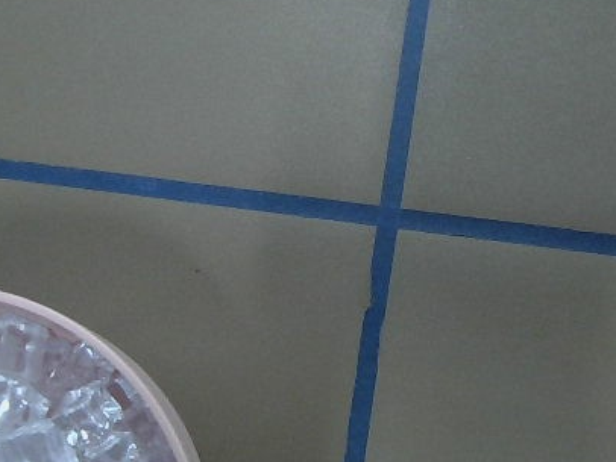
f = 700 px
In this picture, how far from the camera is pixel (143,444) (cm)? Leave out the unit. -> 28.7
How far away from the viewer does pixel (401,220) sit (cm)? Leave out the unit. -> 34.0
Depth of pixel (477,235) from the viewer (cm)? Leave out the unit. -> 33.5
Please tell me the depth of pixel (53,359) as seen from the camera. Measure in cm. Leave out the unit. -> 29.7
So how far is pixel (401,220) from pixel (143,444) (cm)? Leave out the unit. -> 15.6
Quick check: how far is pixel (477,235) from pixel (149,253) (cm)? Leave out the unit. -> 16.1
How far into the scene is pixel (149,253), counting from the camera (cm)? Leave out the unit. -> 35.2
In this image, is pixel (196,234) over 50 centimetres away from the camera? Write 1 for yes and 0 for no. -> 0
